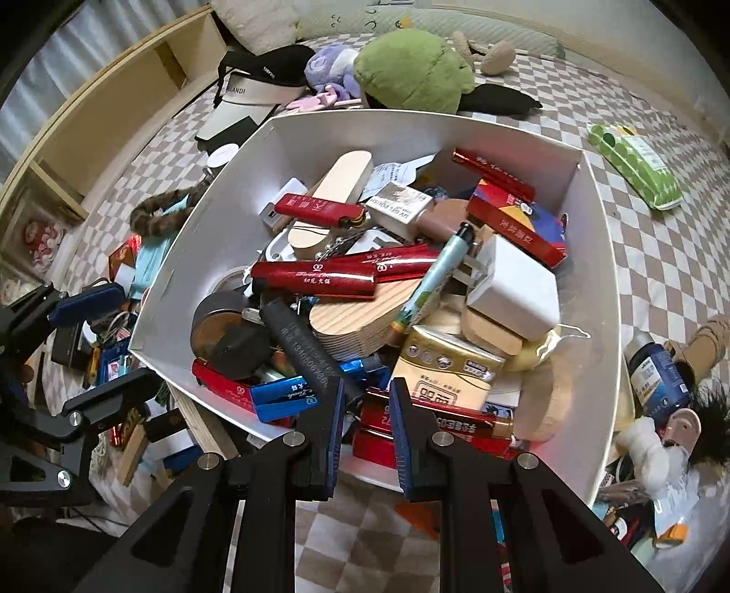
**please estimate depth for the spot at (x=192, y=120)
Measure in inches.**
~18.8 in.

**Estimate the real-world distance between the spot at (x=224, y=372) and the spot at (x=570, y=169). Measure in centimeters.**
~31.5 cm.

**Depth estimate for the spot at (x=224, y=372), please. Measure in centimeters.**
~15.6 cm.

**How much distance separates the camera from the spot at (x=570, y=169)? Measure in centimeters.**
~17.6 cm.

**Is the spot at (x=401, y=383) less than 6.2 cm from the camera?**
No.

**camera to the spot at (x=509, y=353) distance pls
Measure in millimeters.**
~145 mm.

